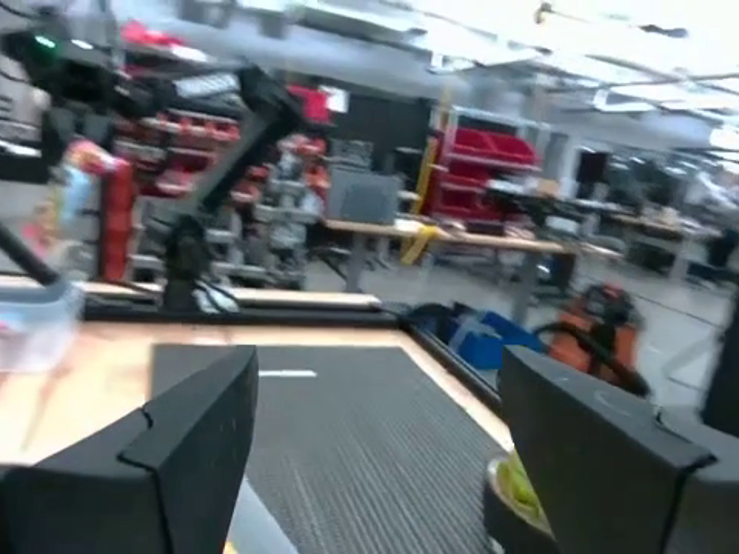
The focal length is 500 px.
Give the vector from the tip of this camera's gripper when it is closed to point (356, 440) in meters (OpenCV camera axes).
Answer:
(-0.016, 0.147, 0.390)

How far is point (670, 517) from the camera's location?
6.3 cm

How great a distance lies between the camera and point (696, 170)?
5043 millimetres

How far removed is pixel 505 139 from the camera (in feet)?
17.211

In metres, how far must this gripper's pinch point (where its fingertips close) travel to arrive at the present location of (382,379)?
0.552

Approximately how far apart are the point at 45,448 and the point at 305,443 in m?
0.228

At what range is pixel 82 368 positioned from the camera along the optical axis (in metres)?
0.537

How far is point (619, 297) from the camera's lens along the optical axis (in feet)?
9.102

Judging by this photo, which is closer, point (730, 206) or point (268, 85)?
point (268, 85)

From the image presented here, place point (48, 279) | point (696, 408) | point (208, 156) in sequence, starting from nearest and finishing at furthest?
point (48, 279) → point (208, 156) → point (696, 408)

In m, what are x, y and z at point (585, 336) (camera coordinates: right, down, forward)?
(1.180, 0.327, 2.808)

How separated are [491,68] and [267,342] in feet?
17.107

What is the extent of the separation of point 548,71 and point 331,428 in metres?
5.532

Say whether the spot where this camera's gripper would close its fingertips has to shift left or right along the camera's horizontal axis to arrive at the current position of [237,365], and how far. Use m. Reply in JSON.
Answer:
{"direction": "left", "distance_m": 0.027}

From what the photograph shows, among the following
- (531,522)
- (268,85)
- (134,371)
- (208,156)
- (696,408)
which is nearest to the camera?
(531,522)

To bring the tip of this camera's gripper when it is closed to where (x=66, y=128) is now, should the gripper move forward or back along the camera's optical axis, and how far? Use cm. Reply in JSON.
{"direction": "forward", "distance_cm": 34.1}

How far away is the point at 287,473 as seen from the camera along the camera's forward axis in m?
0.429

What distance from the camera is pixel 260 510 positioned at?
0.993 feet

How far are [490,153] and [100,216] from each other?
3.967 metres

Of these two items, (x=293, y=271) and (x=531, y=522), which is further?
(x=293, y=271)

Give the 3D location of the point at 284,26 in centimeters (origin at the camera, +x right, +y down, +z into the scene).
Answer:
(-79.9, -231.8, 453.5)

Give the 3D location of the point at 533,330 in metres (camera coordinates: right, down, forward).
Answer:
(1.052, 0.345, 3.291)

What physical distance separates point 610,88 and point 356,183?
153.12 inches

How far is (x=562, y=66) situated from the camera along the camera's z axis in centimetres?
509.5

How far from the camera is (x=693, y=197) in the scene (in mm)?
5047

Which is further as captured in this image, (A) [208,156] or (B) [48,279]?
(A) [208,156]

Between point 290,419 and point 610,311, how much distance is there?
2.632 m
